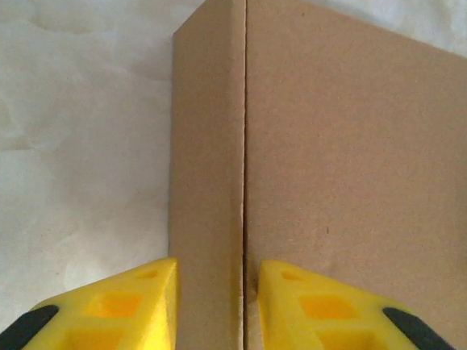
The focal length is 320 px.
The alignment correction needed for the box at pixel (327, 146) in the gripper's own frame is 37 millimetres right and 28 millimetres up.
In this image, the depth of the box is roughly 109 millimetres.
